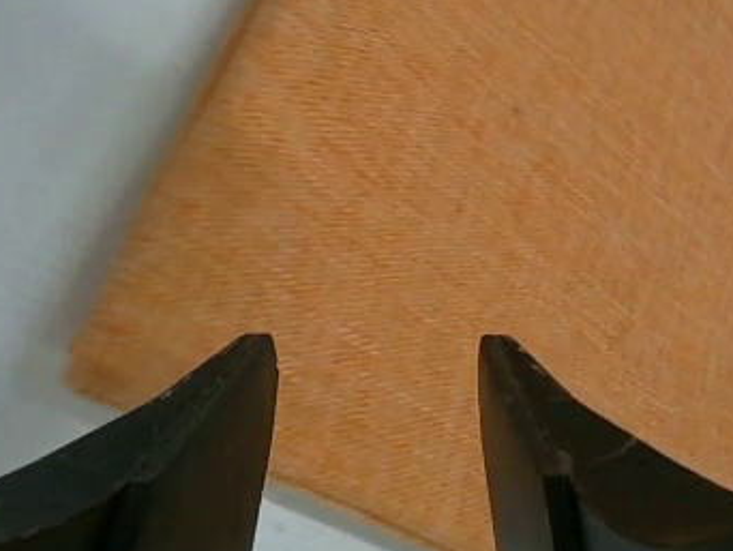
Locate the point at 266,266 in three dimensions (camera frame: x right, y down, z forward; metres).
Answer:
(-0.026, -0.002, 0.220)

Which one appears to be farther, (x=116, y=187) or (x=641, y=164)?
(x=641, y=164)

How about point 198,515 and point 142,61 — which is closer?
point 198,515

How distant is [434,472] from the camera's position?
0.236m

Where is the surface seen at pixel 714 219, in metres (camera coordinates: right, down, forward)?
(0.133, -0.021, 0.312)

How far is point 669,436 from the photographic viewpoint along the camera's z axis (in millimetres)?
288

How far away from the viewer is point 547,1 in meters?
0.283

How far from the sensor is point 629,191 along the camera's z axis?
0.293m

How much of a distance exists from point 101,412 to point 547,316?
14.0 centimetres

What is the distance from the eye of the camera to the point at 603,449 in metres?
0.092

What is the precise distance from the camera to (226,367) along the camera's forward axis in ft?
0.409

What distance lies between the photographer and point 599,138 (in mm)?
289

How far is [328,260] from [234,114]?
0.151ft

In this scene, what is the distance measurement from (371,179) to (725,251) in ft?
0.510

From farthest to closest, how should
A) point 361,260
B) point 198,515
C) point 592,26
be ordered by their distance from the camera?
point 592,26 > point 361,260 > point 198,515

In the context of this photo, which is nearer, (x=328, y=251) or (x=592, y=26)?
(x=328, y=251)

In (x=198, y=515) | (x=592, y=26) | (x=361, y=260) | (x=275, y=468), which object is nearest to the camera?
(x=198, y=515)

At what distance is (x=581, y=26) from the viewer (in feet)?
0.951

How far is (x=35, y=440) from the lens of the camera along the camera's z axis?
206 mm

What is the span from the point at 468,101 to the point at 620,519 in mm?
209

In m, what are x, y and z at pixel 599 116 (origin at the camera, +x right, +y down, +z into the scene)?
(0.082, -0.056, 0.290)

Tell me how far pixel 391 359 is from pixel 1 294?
10.1 cm

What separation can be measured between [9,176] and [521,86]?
158 millimetres
